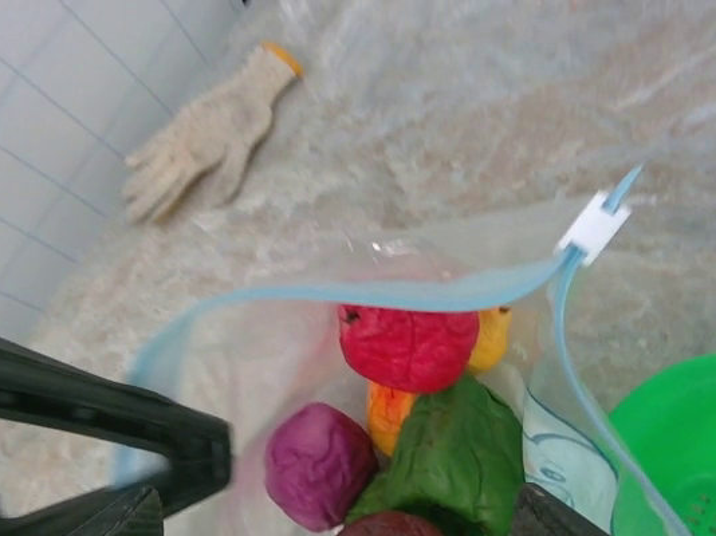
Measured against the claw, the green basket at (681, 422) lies right.
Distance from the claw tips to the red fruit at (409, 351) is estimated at 17 cm.
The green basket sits 23 cm from the camera.
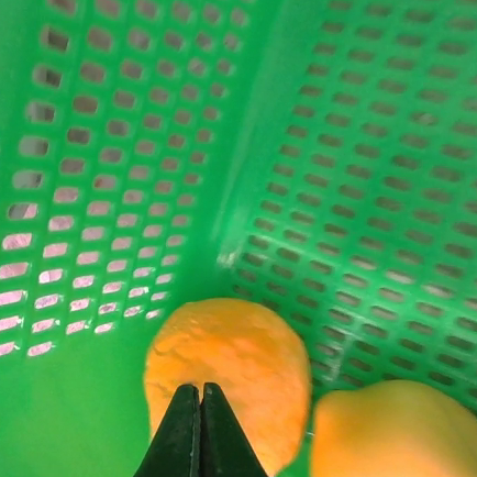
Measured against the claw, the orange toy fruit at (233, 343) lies right.
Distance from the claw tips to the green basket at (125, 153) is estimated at 7 cm.
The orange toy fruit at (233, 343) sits 13 cm from the camera.
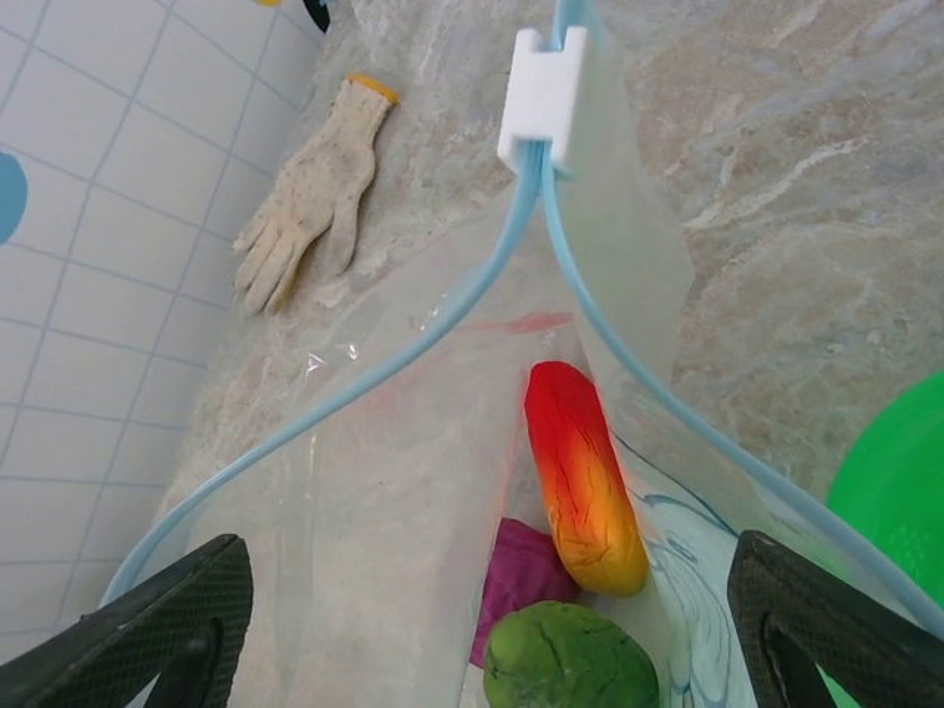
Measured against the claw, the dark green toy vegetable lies right.
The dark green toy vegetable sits 21 cm from the camera.
